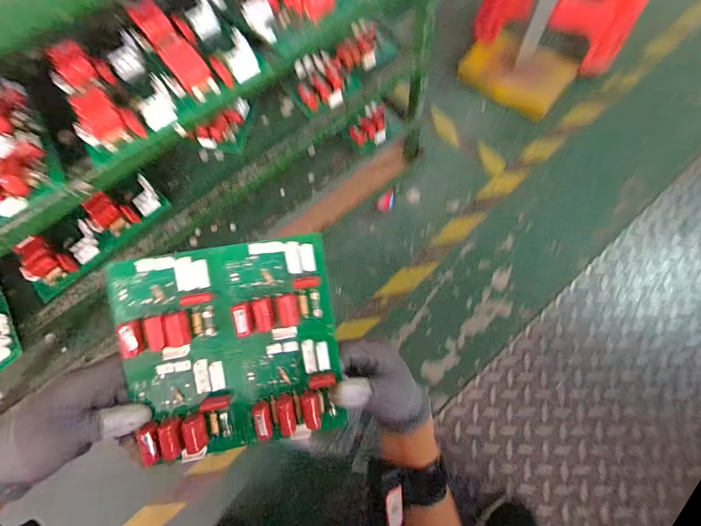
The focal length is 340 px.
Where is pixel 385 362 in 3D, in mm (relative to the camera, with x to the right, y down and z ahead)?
(35, 98, 334)

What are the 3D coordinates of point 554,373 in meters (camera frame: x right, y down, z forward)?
(0.374, 0.202, 0.621)

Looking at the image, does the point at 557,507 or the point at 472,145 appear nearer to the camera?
the point at 557,507

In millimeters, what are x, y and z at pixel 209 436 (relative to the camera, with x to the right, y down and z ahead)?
(-122, 150, 293)

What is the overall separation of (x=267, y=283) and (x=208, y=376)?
0.305 ft

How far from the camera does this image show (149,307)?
0.288 m

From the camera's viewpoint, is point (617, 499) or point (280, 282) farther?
point (617, 499)

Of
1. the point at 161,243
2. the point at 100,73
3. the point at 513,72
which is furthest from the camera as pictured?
the point at 513,72

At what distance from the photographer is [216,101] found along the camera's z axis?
1.045 feet

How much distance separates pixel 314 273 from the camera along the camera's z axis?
11.83 inches

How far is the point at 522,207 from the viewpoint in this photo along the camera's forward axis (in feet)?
2.565

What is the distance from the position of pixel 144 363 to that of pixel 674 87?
1363 millimetres

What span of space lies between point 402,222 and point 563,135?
0.481 meters

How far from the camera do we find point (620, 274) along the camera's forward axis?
0.683 metres

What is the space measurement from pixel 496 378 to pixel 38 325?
68.4cm

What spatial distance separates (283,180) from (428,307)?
380mm

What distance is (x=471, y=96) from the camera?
0.876 m

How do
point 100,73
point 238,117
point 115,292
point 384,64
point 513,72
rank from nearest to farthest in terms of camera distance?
point 115,292, point 100,73, point 238,117, point 384,64, point 513,72

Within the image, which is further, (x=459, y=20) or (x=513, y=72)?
(x=459, y=20)

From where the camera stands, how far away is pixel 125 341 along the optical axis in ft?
0.864

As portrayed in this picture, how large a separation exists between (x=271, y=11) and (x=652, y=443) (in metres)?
0.835

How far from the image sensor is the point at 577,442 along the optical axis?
22.26 inches

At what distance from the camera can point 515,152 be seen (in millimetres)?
820
